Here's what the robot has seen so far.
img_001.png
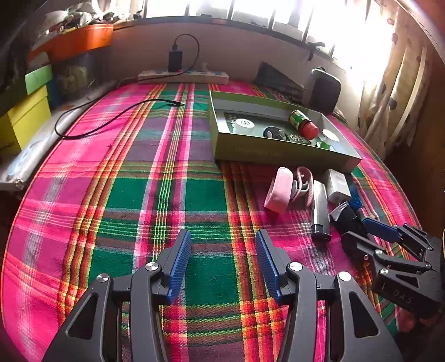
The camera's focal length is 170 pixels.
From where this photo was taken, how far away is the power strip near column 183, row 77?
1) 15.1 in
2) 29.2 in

1) 15.1 in

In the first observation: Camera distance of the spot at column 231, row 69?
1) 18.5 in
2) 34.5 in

1) 18.5 in

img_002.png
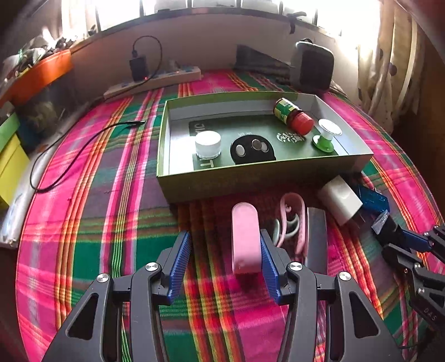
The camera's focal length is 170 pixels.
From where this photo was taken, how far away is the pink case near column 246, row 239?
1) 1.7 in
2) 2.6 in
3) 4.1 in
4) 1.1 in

3) 4.1 in

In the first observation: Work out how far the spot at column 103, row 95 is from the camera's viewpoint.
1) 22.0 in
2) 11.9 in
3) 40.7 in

2) 11.9 in

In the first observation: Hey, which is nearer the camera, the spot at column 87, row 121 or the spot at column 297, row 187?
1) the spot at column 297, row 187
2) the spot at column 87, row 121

1) the spot at column 297, row 187

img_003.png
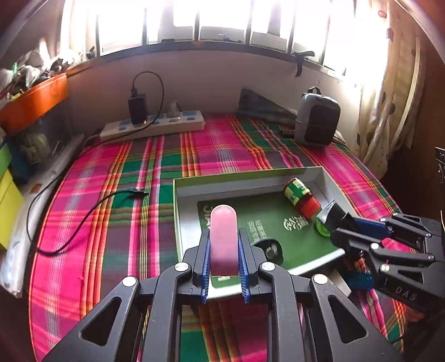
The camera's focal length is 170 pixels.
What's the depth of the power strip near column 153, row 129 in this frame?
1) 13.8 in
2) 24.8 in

1) 13.8 in

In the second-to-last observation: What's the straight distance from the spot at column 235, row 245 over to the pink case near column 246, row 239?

0.3 in

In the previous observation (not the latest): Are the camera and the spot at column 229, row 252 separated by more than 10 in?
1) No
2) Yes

1) No

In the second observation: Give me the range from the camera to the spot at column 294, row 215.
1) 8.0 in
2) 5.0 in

2) 5.0 in

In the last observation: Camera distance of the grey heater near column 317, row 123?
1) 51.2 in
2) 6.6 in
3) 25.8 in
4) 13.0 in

4) 13.0 in

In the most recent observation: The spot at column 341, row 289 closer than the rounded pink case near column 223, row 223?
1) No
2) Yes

1) No

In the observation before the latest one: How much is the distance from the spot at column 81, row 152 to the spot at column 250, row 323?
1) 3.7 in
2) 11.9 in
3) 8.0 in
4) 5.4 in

2) 11.9 in

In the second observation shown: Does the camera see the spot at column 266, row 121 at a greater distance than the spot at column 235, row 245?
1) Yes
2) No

1) Yes

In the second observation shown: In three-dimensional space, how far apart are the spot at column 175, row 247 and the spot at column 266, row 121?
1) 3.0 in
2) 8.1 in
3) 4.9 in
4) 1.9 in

2) 8.1 in

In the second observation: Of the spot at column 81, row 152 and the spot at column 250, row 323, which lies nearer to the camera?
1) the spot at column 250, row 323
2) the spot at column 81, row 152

1) the spot at column 250, row 323

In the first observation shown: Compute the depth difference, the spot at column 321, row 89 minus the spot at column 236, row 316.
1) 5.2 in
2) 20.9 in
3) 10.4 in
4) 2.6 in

3) 10.4 in

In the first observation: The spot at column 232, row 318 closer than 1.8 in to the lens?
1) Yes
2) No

2) No

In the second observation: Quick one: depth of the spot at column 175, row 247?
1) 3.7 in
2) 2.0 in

1) 3.7 in

